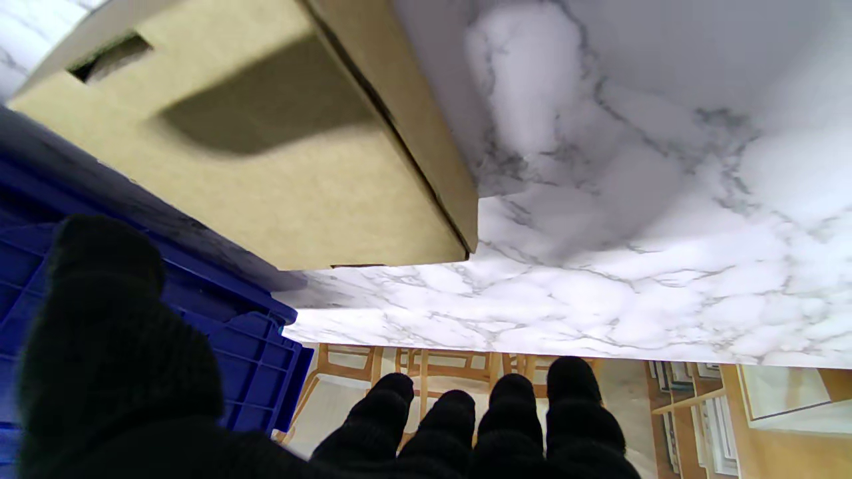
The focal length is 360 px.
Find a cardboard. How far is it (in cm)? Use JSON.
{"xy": [258, 110], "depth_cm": 8.8}
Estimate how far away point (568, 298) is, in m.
0.242
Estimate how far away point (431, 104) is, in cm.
11.2
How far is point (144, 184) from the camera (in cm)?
12.8
